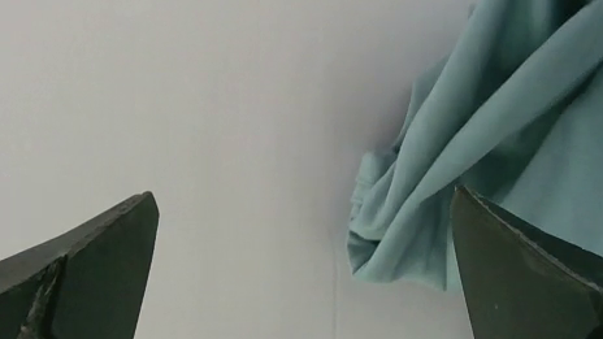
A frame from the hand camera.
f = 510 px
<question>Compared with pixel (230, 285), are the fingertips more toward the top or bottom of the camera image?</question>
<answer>top</answer>
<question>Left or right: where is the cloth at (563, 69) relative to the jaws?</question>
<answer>right</answer>
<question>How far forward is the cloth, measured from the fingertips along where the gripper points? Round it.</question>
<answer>3 in</answer>
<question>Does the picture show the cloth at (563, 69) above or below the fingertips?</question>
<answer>above</answer>
